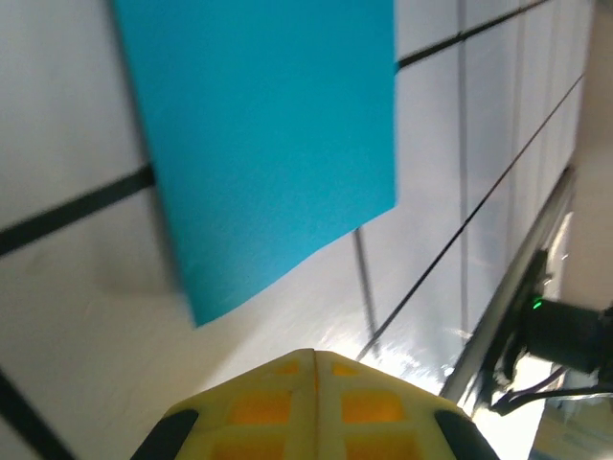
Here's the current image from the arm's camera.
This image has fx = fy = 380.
Now determine: point (264, 36) or point (308, 402), which is farther from the camera? point (264, 36)
Estimate, in the real 3D scene, the distance from point (102, 168) to point (68, 425). Measure in centimeters. No need to be exact. 5 cm
How far into the scene is point (62, 440), counting from the camera? Measure in centimeters. No need to be exact. 7 cm
From the camera, how far is point (204, 172)? Measure in centimeters. No need to be exact. 8 cm
Depth of point (68, 425) from the viewer? Measure in centimeters. No need to be exact. 7 cm
